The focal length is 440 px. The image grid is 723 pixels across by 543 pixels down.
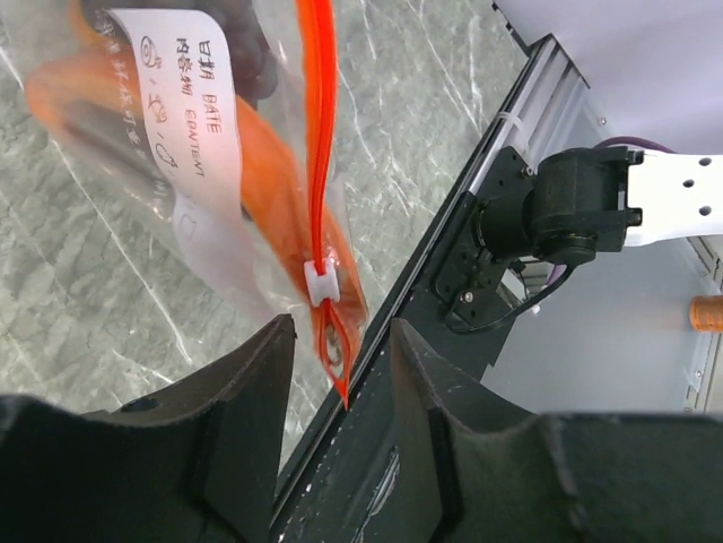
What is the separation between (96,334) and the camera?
0.278 metres

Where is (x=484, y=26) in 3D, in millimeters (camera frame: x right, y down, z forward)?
(141, -282, 499)

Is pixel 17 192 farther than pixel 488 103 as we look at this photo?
No

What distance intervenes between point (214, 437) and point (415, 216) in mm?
369

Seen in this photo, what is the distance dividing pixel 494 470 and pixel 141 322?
294mm

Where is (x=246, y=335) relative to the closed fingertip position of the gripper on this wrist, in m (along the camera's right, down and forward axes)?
(-0.078, 0.027, 0.178)

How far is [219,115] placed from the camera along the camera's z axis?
14.9cm

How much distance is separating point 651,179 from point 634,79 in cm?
33.0

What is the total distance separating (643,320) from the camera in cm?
61.6

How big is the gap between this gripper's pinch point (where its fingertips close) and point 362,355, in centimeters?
23.5

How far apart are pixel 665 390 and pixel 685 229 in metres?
0.434

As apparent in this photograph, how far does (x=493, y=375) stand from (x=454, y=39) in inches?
14.06

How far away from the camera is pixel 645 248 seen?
0.637 m

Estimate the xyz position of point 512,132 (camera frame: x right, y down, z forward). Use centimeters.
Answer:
(17.2, -16.0, 49.8)

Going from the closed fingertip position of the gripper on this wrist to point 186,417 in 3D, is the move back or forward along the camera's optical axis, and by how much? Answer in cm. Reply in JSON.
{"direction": "back", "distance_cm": 8.7}

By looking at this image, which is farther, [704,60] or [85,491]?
[704,60]

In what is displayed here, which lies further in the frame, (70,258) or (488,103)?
(488,103)

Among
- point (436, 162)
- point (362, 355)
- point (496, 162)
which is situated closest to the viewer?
point (362, 355)

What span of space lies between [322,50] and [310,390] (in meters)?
0.279

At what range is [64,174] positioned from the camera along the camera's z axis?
27.6 centimetres

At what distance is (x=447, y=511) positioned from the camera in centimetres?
6.1

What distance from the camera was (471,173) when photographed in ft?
1.514

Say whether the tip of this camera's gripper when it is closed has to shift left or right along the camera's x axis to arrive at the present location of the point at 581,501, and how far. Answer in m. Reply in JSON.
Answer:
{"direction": "right", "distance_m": 0.021}

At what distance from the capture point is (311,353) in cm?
35.3

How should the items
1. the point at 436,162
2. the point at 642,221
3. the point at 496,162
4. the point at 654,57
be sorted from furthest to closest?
1. the point at 654,57
2. the point at 496,162
3. the point at 436,162
4. the point at 642,221

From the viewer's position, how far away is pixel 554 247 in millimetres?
356

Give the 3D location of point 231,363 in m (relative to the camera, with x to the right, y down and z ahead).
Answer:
(-0.029, 0.020, 0.099)
